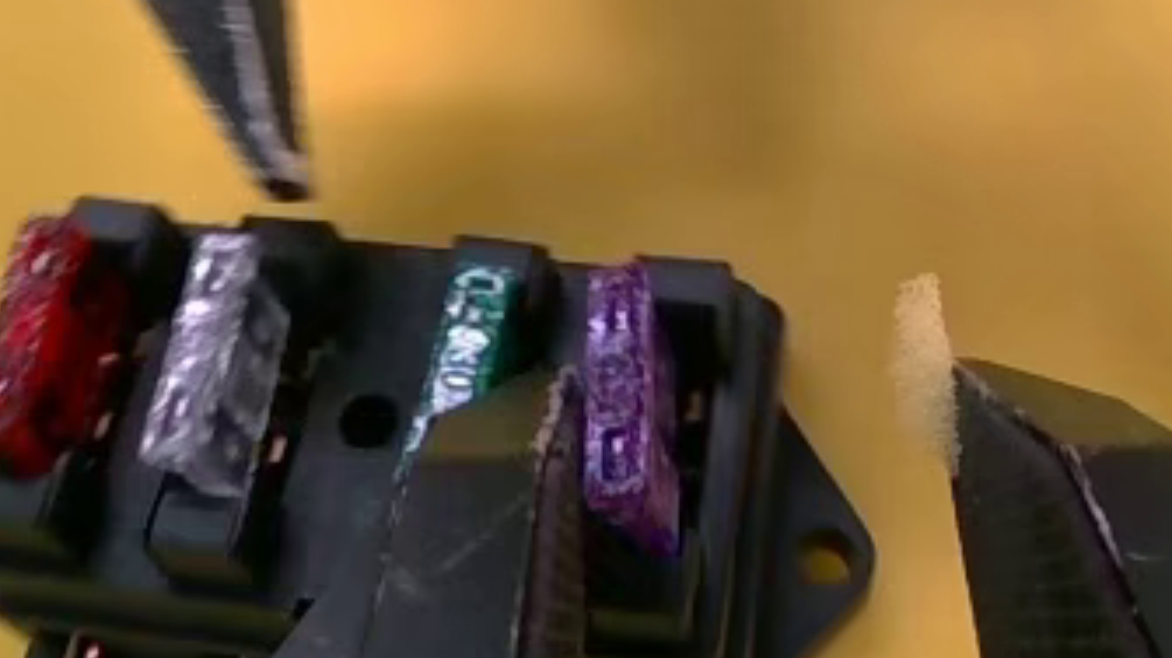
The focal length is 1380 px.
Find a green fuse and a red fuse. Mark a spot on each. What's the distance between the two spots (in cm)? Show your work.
Green fuse: at (477, 337), depth ≈ 11.8 cm
Red fuse: at (40, 376), depth ≈ 11.7 cm
Offset in the image plane ≈ 3.7 cm
Depth offset = 11.8 − 11.7 = 0.1 cm
Distance = √(offset in the image plane² + depth offset²) = √(3.7² + 0.1²) = 3.7 cm
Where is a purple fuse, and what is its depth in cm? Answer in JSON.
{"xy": [631, 488], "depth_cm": 10.6}
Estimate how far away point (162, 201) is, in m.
0.15
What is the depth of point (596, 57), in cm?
15.4
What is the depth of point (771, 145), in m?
0.15
